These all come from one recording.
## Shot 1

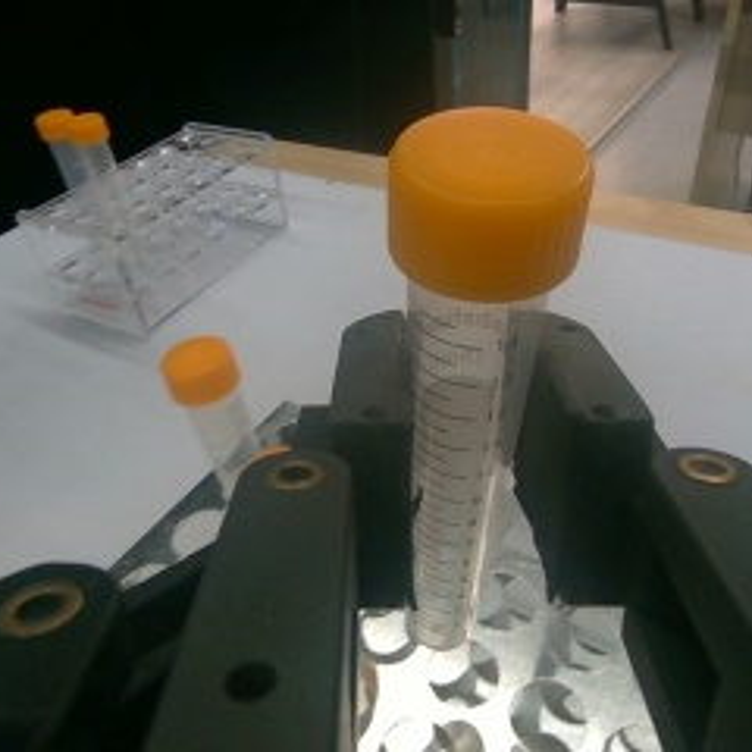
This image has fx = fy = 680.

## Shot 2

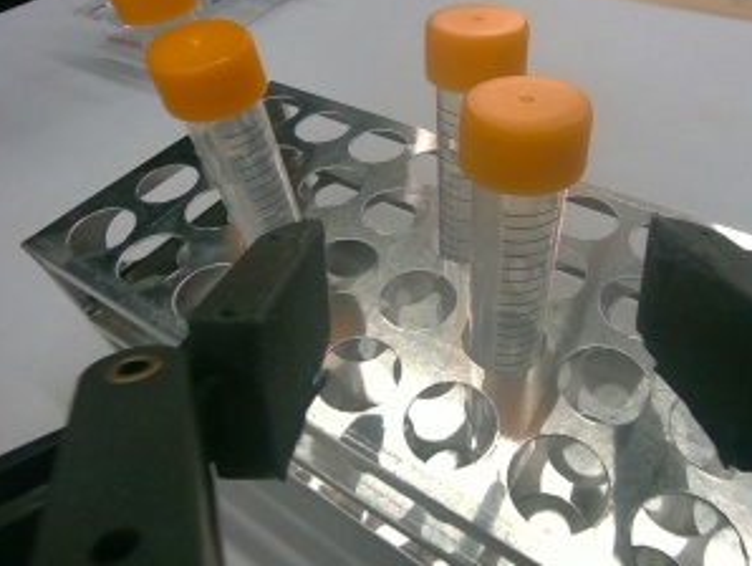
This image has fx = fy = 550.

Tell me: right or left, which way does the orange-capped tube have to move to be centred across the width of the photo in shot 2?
left
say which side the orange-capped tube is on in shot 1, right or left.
right
